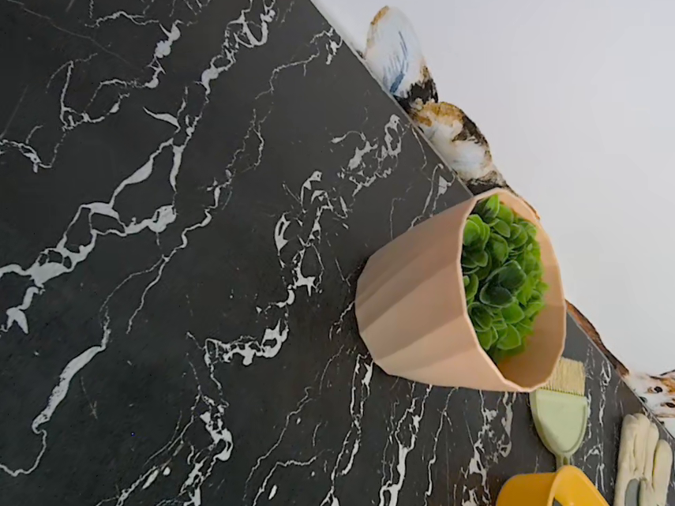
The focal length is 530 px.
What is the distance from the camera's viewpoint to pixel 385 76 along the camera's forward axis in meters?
0.535

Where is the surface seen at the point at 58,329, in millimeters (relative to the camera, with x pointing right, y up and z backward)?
(-145, -38, -293)

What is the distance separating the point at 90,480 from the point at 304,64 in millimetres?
320

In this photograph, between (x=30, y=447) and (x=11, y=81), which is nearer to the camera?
(x=30, y=447)

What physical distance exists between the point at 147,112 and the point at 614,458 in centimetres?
66.6

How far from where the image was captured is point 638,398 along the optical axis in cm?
74.2

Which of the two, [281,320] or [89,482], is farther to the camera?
[281,320]

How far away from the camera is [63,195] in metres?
0.309

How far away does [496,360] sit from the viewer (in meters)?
0.390

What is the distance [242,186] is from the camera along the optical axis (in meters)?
0.384

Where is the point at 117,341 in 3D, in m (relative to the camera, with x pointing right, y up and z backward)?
(-0.122, -0.047, -0.309)

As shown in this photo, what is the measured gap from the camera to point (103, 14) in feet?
1.133

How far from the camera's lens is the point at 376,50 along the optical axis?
0.520 metres

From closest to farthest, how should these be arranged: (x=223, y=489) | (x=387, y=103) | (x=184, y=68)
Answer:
(x=223, y=489), (x=184, y=68), (x=387, y=103)

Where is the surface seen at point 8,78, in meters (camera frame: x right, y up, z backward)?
(-0.175, 0.088, -0.304)

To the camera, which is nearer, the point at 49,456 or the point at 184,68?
the point at 49,456

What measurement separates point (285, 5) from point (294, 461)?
0.337m

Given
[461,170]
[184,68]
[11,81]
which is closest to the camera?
[11,81]

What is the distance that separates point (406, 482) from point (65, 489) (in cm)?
24.8

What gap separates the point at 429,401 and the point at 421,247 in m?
0.157

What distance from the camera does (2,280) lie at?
282mm

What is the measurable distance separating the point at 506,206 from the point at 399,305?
11.2 centimetres

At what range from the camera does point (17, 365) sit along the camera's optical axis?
0.910 feet
